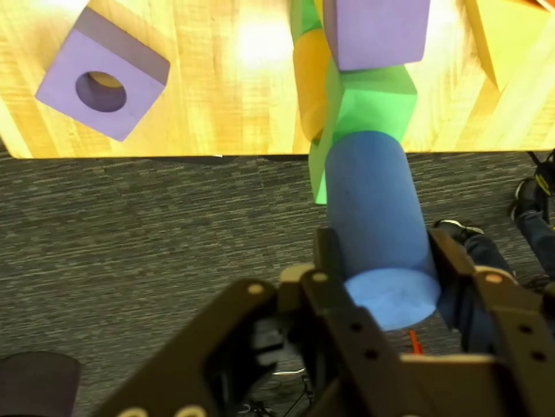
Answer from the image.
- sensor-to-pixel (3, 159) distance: 193.7 cm
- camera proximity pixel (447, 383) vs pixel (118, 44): Pixel (447, 383)
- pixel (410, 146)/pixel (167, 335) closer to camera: Pixel (410, 146)
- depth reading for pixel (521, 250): 261.9 cm
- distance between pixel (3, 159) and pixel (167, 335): 179.0 cm
